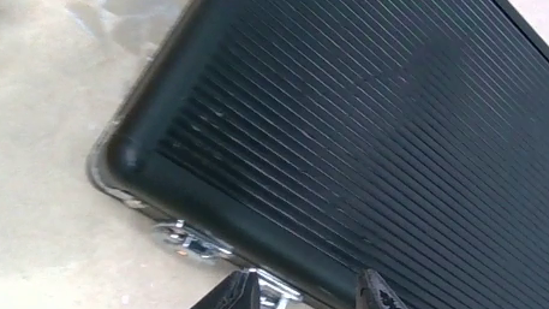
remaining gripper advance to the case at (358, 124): 0.100 m
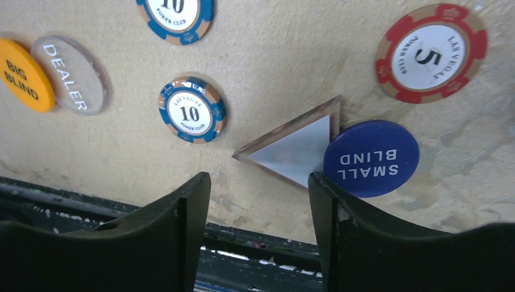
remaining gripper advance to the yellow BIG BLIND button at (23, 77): 0.059 m
